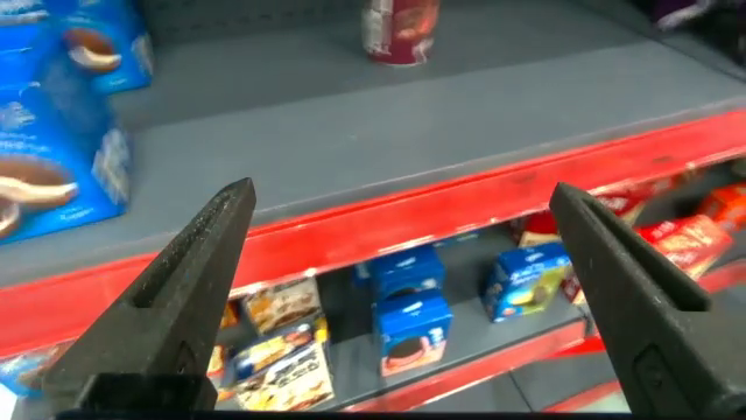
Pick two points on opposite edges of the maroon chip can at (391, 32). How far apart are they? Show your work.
Real size ≈ 6.0 cm
Edge pixels: (364, 32), (431, 32)
Size in pixels = 431 − 364 = 67 px
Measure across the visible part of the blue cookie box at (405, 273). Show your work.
Real size ≈ 9.6 cm
Edge pixels: (373, 281), (442, 264)
Size in pixels = √((442 − 373)² + (281 − 264)²) = 71 px
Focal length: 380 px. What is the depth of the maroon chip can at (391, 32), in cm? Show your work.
Depth = focal length × real size ÷ size in pixels = 380 × 6.0 ÷ 67 = 34.0 cm
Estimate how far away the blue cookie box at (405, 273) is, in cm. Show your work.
Depth = focal length × real size ÷ size in pixels = 380 × 9.6 ÷ 71 = 51.4 cm
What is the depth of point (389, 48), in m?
0.332
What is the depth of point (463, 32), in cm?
39.9
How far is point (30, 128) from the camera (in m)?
0.180
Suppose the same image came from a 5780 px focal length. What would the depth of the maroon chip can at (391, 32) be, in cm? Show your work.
Depth = focal length × real size ÷ size in pixels = 5780 × 6.0 ÷ 67 = 517.6 cm
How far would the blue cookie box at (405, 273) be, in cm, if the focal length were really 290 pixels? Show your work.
Depth = focal length × real size ÷ size in pixels = 290 × 9.6 ÷ 71 = 39.2 cm
